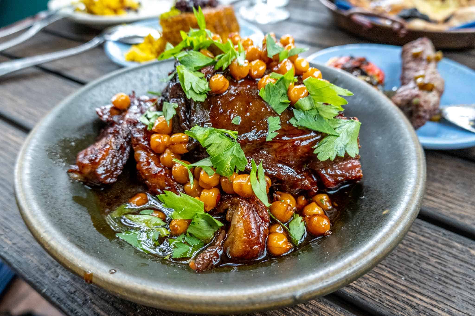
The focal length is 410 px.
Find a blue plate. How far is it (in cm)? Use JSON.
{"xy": [122, 48], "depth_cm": 43.6}
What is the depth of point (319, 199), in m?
0.242
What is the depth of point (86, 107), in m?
0.284
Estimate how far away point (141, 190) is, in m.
0.258
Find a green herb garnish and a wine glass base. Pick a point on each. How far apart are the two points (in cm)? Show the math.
Green herb garnish: at (192, 213), depth ≈ 22.2 cm
Wine glass base: at (263, 14), depth ≈ 53.8 cm
Gap across the image ≈ 22.6 cm
Depth gap = 53.8 − 22.2 = 31.6 cm
Straight-line distance = √(gap across the image² + depth gap²) = √(22.6² + 31.6²) = 38.8 cm
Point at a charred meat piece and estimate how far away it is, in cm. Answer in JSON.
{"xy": [252, 135], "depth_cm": 24.1}
